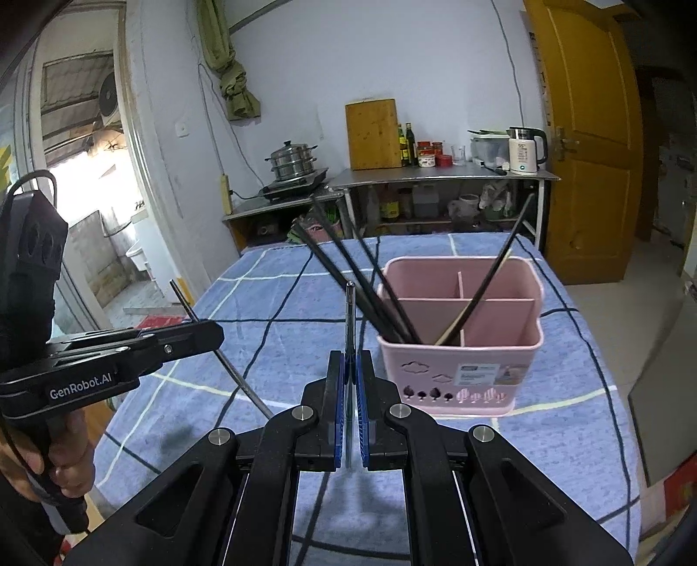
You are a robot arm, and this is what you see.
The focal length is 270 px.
Prompt: Q: distance between the point at column 336, row 435 and the point at column 463, row 347?
(1) 10.3 inches
(2) 28.6 inches
(3) 6.2 inches
(4) 17.2 inches
Response: 3

Prompt: Q: distance between the point at column 499, row 208 and the point at column 543, row 315?
(1) 73.7 inches
(2) 26.5 inches
(3) 52.4 inches
(4) 37.3 inches
Response: 3

Prompt: Q: distance between the point at column 122, row 292 and the point at column 171, row 153?
(1) 113.7 inches
(2) 58.1 inches
Response: 1

Prompt: which one is more distant the point at column 171, row 153 or the point at column 463, row 347
(1) the point at column 171, row 153
(2) the point at column 463, row 347
Response: 1

